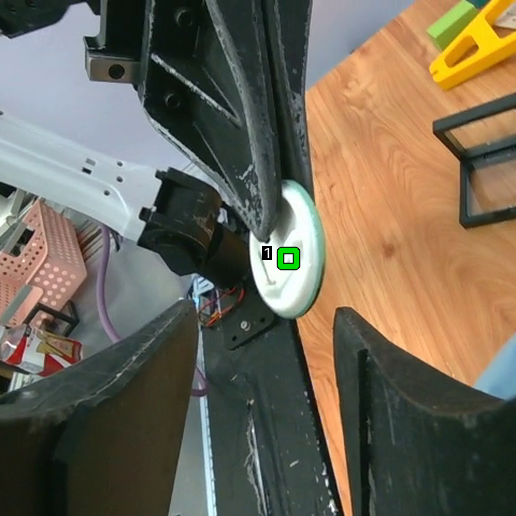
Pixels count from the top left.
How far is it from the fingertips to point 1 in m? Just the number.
0.023

